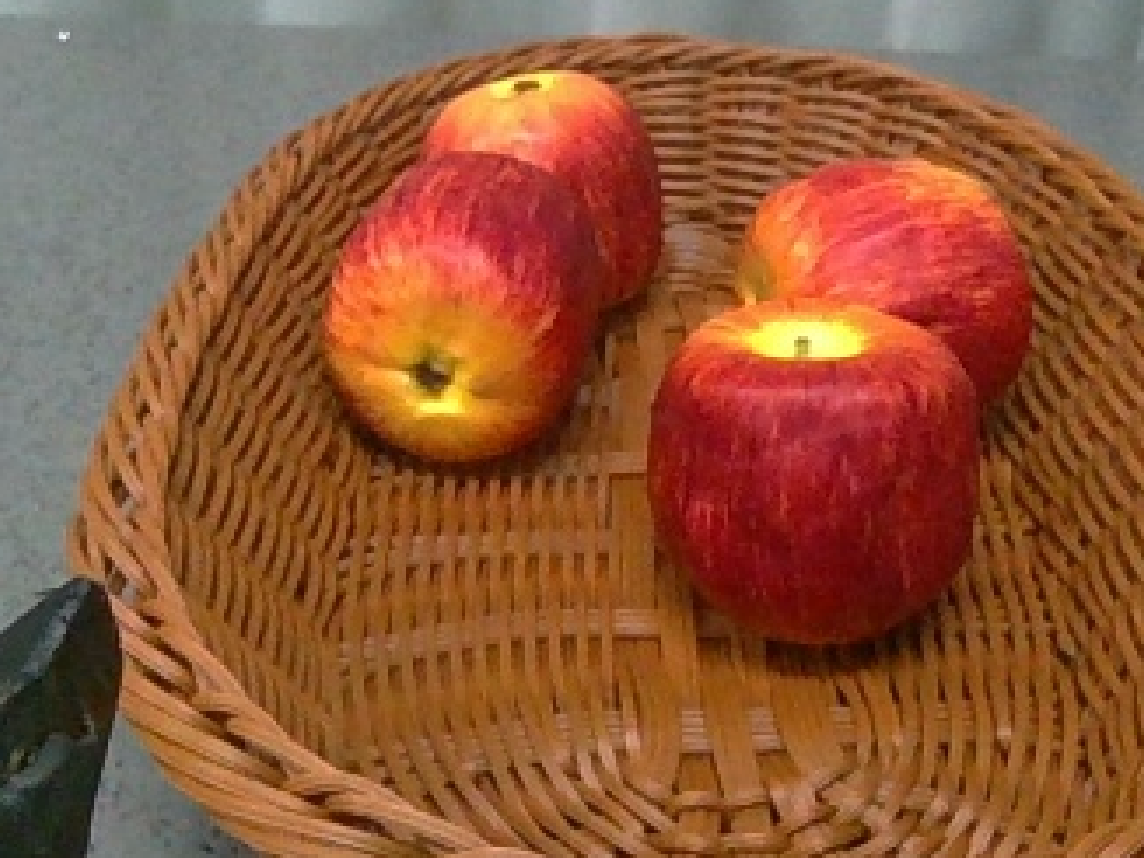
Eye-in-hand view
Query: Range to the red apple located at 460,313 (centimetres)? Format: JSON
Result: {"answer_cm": 32}
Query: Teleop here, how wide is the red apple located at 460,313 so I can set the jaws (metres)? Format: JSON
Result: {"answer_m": 0.06}
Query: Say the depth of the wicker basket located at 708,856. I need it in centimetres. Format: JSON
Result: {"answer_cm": 25}
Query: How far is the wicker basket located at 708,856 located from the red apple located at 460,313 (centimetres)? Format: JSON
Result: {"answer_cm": 13}
